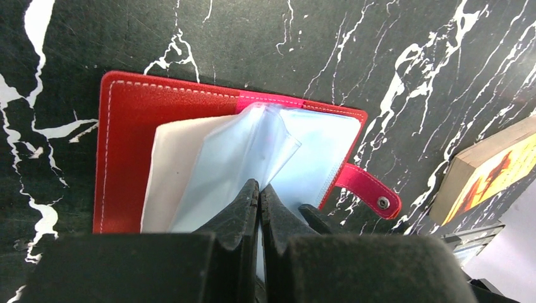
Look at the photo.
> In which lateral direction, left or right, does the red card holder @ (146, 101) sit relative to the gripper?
left
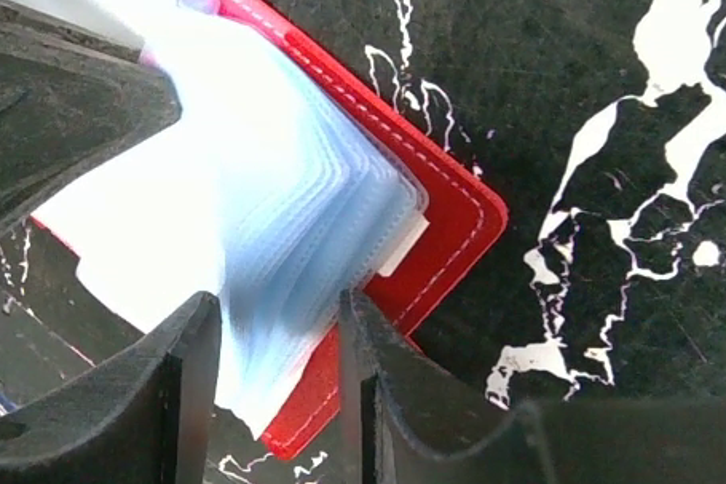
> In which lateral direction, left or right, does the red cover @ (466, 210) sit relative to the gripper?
right
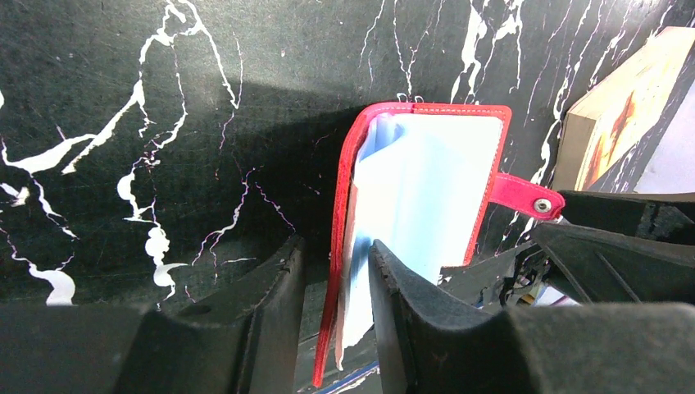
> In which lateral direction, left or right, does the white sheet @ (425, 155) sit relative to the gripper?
right
